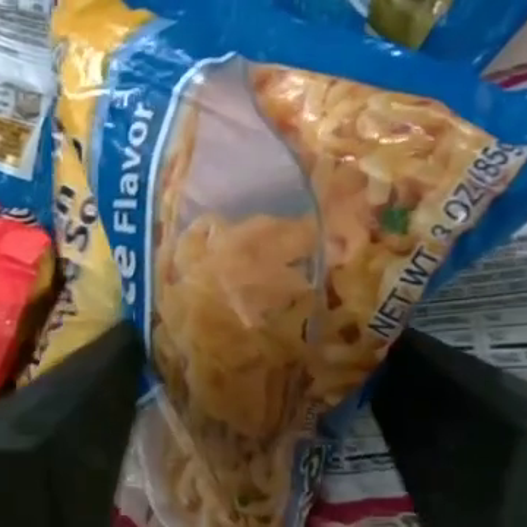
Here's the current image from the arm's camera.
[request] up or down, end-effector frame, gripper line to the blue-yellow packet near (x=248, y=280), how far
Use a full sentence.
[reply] Seen from the wrist camera, the blue-yellow packet near (x=248, y=280) sits off the gripper axis vertically, at 2.7 centimeters up.
